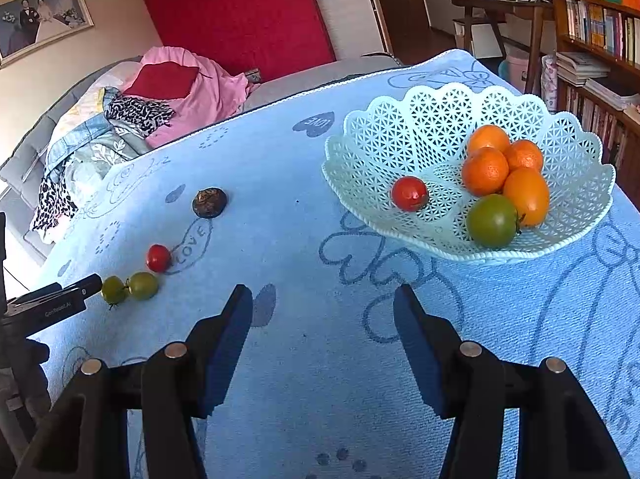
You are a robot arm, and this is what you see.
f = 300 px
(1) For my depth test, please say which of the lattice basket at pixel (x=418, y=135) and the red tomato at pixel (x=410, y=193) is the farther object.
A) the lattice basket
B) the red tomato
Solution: A) the lattice basket
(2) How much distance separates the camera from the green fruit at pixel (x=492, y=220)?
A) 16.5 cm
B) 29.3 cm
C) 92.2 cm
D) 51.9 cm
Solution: A) 16.5 cm
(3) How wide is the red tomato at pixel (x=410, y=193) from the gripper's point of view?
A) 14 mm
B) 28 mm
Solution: B) 28 mm
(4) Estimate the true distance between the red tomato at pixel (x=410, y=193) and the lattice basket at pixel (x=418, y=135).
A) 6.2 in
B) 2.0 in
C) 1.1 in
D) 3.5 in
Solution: D) 3.5 in
